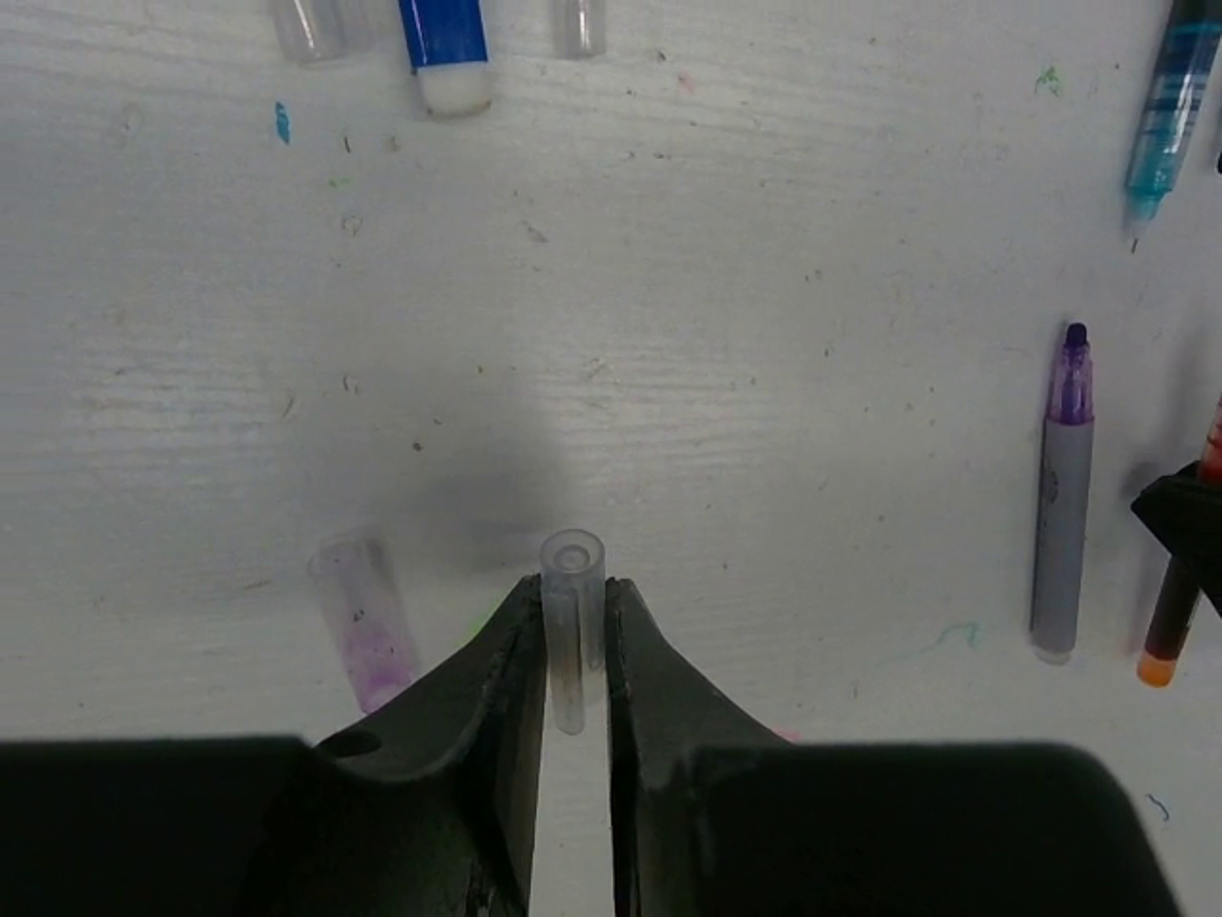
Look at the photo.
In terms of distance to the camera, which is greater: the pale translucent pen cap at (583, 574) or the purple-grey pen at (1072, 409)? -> The purple-grey pen.
